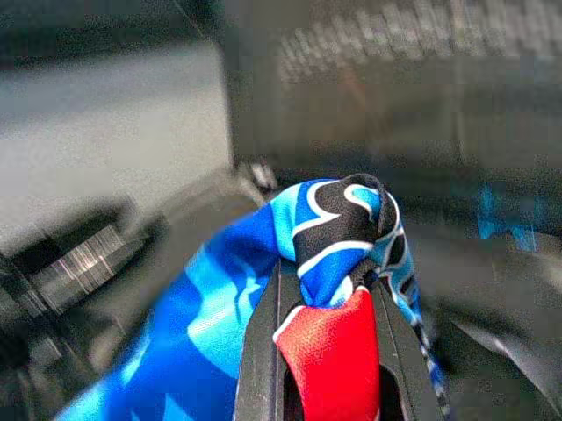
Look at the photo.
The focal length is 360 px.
Operator: Guess how far the point at [296, 388] is from the lens. Measure in millimeters. Just the number.
Robot: 65
Operator: Of the point at [527, 74] and the point at [328, 300], which one is farther from the camera?
Robot: point at [527, 74]
Operator: Please tell me the depth of the point at [468, 200] as seen from the camera. Measure in millimeters. Just the number.
Robot: 300
Operator: If you measured straight from the point at [527, 74] to the point at [344, 326] with a ruler, what would you get in millimeters? Just the number.
Robot: 271
Operator: closer to camera: the point at [277, 61] or the point at [388, 219]?
Robot: point at [388, 219]
Operator: distance camera the point at [344, 326]
Measure in millimeters. Just the number.
Robot: 68
